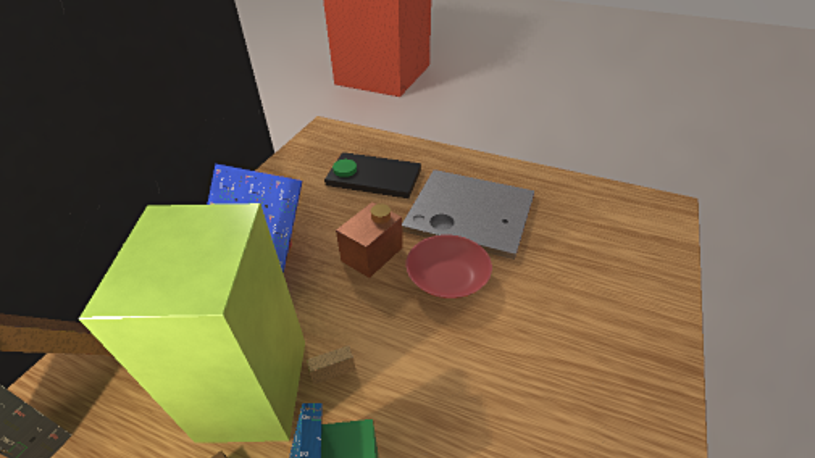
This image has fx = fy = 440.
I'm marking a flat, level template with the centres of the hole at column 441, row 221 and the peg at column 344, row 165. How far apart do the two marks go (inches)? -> 10 inches
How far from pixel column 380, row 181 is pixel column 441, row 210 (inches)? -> 6 inches
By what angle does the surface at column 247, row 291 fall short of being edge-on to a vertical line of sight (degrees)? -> 0 degrees
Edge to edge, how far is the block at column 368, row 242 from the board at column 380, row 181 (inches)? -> 4 inches
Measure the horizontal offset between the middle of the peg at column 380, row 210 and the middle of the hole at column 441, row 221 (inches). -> 5 inches
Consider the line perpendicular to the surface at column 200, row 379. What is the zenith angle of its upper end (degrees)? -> 90 degrees
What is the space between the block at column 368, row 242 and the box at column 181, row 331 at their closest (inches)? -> 6 inches
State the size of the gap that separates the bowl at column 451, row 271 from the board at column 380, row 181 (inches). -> 6 inches
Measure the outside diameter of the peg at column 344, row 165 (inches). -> 2 inches
